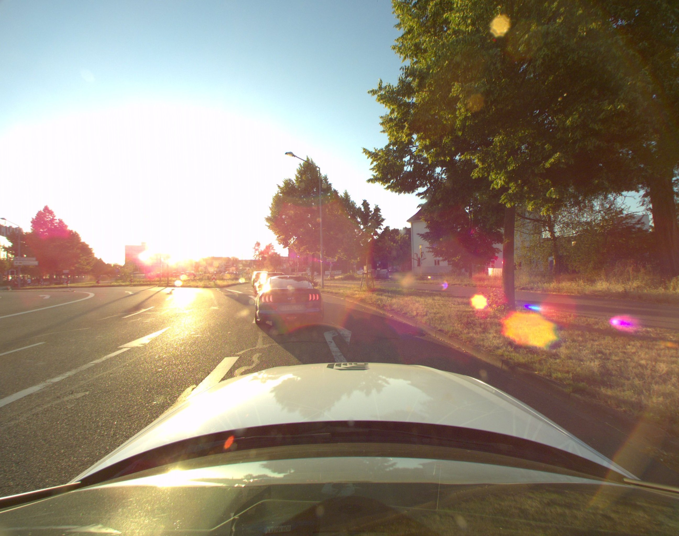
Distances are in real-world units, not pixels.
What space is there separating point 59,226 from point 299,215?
194 feet

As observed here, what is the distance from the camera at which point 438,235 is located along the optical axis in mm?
19564

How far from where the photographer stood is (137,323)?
7.96 metres

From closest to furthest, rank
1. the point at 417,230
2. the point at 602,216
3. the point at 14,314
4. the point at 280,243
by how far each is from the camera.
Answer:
the point at 14,314 → the point at 602,216 → the point at 280,243 → the point at 417,230

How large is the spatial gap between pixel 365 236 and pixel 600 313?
11.0 m

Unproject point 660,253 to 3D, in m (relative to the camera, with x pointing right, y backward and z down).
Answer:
(13.78, -11.06, -0.57)

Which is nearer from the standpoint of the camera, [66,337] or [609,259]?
[66,337]

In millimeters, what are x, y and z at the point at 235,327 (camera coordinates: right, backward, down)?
(-3056, -7132, 1693)

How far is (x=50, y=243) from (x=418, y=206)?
2704 inches

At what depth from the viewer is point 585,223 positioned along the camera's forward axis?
679 inches

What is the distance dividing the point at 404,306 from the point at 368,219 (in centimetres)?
751

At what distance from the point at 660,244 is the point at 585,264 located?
7675 mm

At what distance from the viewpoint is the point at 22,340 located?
5.99m

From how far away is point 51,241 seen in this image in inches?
1862

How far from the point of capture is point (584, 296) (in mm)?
10583

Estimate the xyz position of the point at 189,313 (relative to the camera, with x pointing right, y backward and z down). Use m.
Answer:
(-5.87, -9.61, 1.77)

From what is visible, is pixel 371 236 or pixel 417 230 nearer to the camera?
pixel 371 236

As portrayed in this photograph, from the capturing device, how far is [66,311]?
10611 mm

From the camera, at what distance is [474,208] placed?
18163 mm

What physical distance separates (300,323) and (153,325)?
176 inches

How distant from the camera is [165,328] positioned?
23.0 ft

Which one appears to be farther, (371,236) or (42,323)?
(371,236)

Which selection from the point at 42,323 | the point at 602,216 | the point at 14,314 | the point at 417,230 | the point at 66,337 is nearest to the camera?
the point at 66,337
